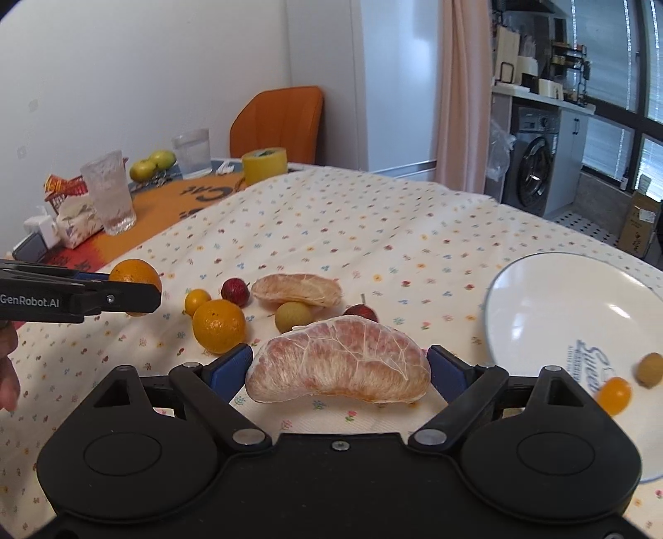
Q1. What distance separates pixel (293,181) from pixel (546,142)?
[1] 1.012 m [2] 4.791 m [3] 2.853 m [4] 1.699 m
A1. 4

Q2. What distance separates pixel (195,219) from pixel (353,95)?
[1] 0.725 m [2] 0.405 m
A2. 1

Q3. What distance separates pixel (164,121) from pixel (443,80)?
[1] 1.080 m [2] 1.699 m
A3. 1

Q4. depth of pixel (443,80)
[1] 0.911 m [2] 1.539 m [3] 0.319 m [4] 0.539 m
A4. 1

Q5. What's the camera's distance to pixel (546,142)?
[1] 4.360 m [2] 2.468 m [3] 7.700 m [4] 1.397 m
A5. 4

